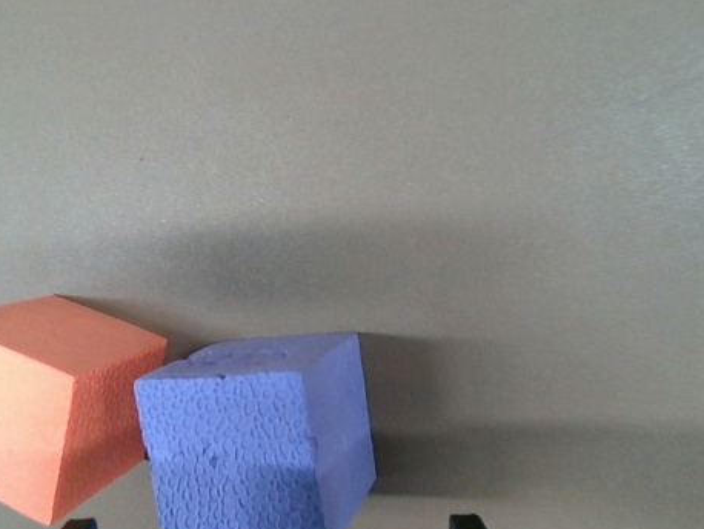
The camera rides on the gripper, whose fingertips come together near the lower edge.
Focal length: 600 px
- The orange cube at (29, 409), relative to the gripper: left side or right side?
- left
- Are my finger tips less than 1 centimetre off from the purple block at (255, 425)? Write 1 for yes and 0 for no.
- 0
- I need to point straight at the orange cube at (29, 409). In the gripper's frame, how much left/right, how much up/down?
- left by 0.087 metres, up by 0.020 metres
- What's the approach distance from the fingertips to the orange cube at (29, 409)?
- 0.043 metres
